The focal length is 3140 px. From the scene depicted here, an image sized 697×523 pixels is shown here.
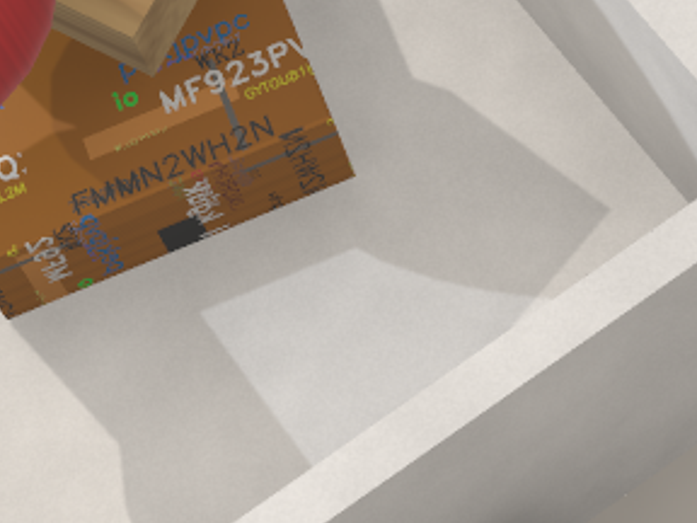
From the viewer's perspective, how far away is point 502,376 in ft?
1.810

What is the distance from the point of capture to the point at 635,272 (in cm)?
55.6

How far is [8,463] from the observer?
2.108ft

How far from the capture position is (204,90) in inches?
25.18

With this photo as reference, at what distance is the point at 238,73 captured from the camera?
2.099ft

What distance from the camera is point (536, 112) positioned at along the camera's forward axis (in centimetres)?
65.5

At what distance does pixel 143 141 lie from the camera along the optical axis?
637 mm
